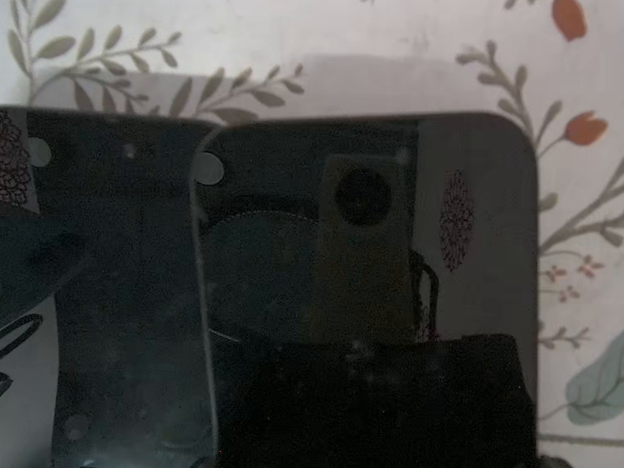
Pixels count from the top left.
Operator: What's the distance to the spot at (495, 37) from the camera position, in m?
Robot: 0.088
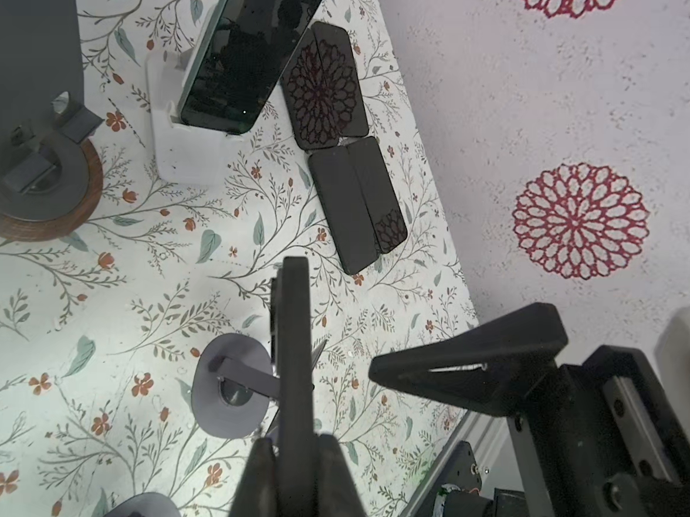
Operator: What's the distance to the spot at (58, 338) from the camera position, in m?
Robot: 0.257
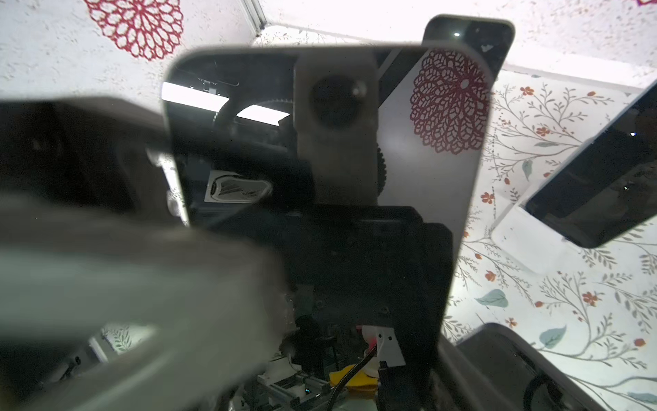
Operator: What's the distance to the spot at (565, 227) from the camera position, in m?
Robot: 0.246
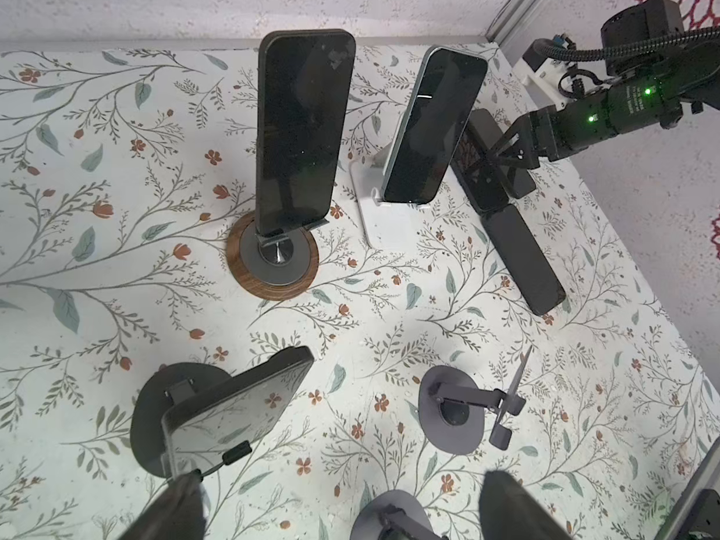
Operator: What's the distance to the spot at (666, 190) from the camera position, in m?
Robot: 0.660
